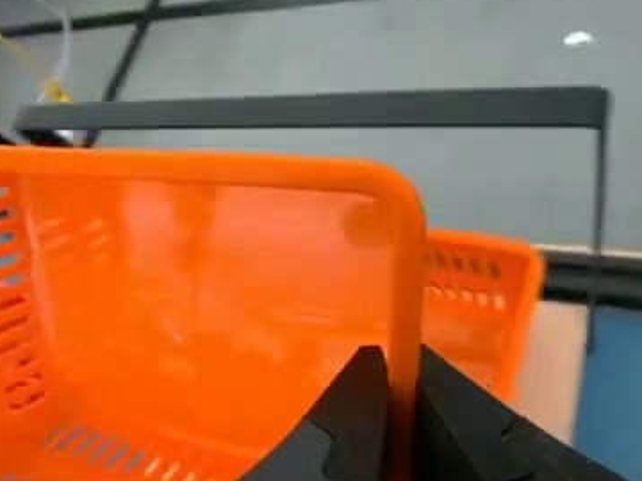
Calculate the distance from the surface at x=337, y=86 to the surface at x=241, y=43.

Around 0.42 meters.

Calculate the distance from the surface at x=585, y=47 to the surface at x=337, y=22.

Around 0.68 meters.

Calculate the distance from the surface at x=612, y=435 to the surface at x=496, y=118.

Around 0.19 meters.

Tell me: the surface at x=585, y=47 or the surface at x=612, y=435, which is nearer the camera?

The surface at x=612, y=435 is in front.

